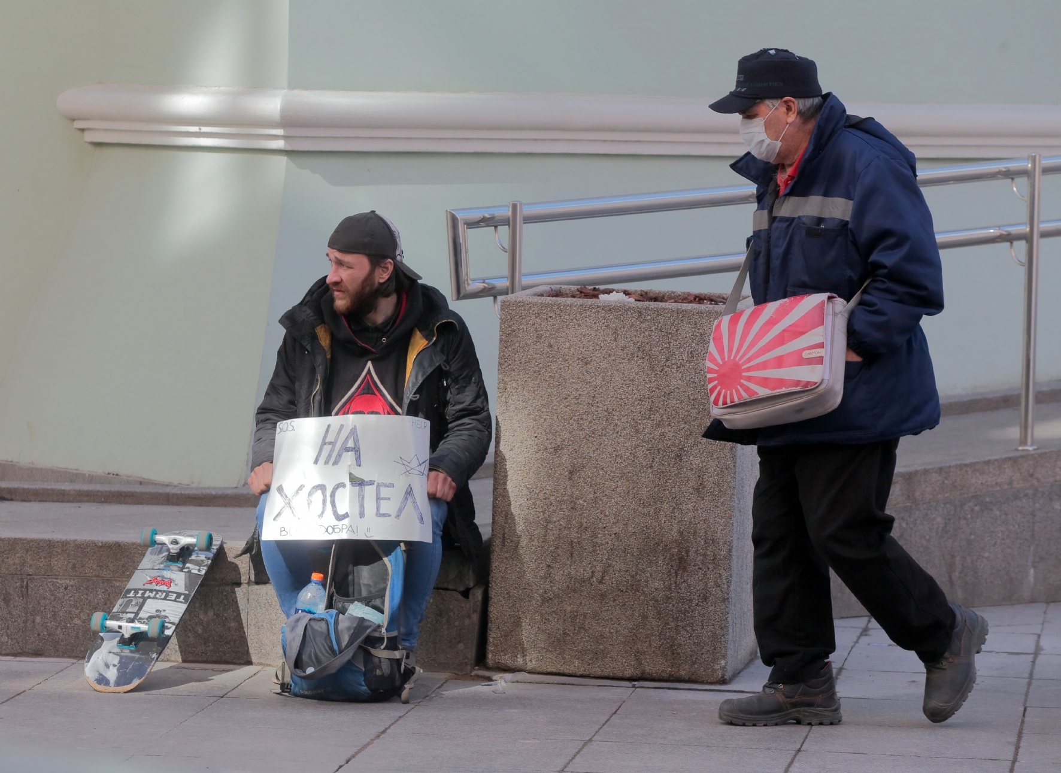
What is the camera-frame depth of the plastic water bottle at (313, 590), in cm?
828.1
